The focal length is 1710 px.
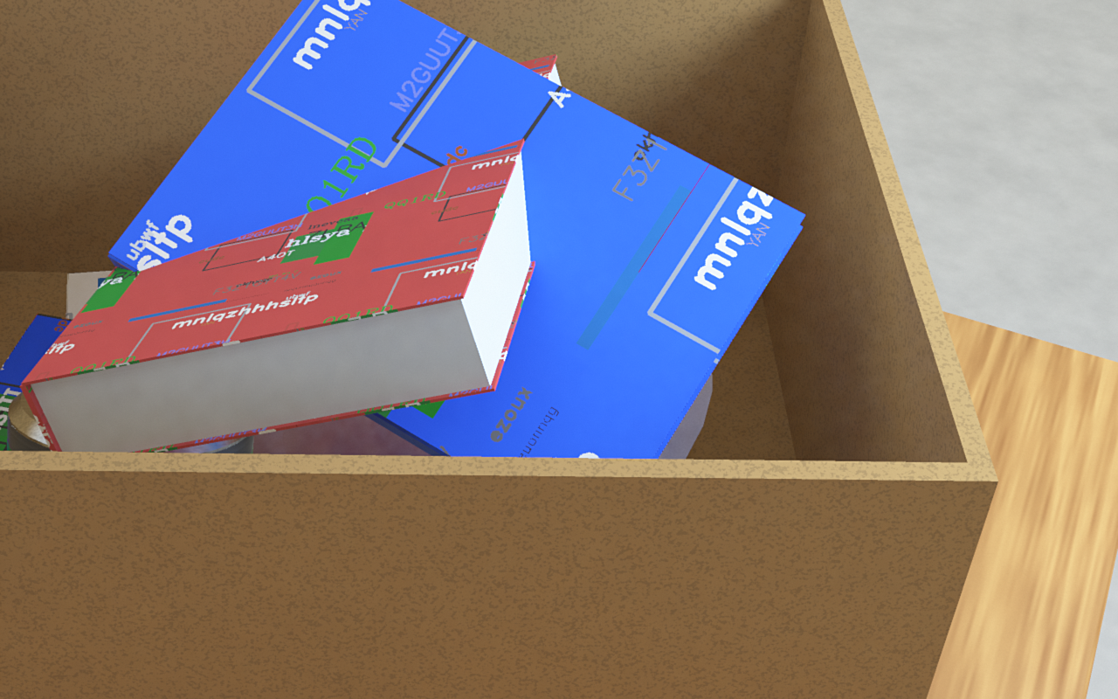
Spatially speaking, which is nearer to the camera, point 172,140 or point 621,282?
point 621,282

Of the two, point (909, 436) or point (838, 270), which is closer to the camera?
point (909, 436)

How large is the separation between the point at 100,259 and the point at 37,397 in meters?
0.265

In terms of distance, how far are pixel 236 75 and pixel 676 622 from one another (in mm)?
335

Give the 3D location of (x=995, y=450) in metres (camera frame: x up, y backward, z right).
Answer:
(-0.045, -0.752, 0.192)

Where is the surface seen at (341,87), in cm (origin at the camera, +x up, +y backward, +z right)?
(9.5, -62.1, -7.9)

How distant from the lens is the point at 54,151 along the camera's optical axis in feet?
2.476

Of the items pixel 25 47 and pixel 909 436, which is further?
pixel 25 47

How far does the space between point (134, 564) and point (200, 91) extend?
0.294 metres

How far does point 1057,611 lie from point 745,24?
0.275 m

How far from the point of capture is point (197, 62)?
0.728 meters

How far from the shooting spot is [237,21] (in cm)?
71.6

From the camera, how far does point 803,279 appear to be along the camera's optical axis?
2.384 feet

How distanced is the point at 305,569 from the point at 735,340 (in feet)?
1.093

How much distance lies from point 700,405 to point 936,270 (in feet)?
4.372

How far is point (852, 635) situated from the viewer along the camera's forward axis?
0.540 meters

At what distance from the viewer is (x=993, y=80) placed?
2225mm

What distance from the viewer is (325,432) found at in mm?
668

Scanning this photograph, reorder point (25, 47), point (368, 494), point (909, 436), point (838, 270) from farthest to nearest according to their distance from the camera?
point (25, 47)
point (838, 270)
point (909, 436)
point (368, 494)

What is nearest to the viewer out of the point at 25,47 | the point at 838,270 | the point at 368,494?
the point at 368,494

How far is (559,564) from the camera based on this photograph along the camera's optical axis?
51.1 centimetres

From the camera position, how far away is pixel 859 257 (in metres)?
0.632

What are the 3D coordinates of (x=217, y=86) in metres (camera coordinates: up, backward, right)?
(0.114, -0.736, -0.148)
